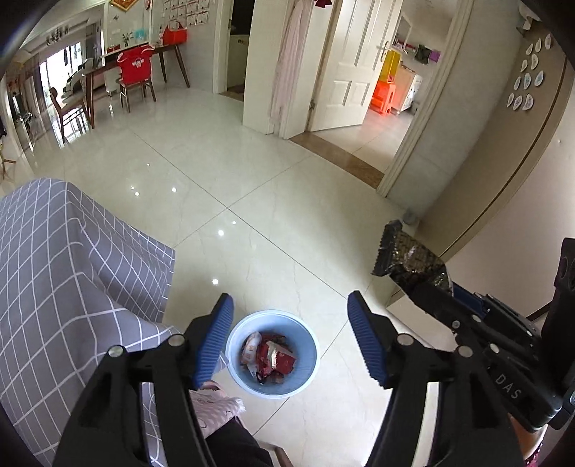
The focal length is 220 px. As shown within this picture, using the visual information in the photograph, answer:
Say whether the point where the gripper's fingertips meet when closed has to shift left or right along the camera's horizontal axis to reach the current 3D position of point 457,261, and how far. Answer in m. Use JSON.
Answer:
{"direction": "right", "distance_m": 0.512}

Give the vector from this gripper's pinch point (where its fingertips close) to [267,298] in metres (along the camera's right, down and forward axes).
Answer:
(-0.085, 0.197, 0.725)

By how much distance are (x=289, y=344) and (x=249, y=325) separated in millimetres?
201

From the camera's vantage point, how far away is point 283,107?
1.399 metres

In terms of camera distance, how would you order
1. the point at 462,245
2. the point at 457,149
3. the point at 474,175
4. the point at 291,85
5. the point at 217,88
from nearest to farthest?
the point at 462,245 < the point at 474,175 < the point at 457,149 < the point at 291,85 < the point at 217,88

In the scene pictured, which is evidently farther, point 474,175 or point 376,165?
point 376,165

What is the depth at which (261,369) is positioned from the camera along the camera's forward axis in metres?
0.638

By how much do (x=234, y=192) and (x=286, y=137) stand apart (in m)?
0.757

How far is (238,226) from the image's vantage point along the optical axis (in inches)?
40.97

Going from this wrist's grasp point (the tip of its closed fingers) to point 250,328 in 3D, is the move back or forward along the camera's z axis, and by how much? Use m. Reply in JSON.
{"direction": "forward", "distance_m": 0.487}

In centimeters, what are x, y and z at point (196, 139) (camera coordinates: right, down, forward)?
(-71.2, -76.8, 146.8)

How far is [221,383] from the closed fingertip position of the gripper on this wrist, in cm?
72.3

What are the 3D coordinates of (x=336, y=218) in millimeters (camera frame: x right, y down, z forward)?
(254, -115, 1173)

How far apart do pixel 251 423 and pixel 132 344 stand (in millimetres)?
652

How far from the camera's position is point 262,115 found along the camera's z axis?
1497mm

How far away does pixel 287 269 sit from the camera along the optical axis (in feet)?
3.096

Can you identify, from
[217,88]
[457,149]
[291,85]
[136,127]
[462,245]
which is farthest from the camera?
[217,88]

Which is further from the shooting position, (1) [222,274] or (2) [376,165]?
(2) [376,165]

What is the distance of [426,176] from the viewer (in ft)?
3.579

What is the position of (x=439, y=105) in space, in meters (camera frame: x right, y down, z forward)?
(0.770, -0.689, 0.778)

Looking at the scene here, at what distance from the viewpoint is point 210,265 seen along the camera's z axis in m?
0.897

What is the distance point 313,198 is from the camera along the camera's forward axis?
1.238m

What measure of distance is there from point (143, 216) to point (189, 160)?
534mm

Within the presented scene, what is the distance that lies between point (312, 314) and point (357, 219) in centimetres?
61.4

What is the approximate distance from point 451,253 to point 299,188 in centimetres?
91.1

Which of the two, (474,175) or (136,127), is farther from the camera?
(136,127)

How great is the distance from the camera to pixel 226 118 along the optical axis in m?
1.738
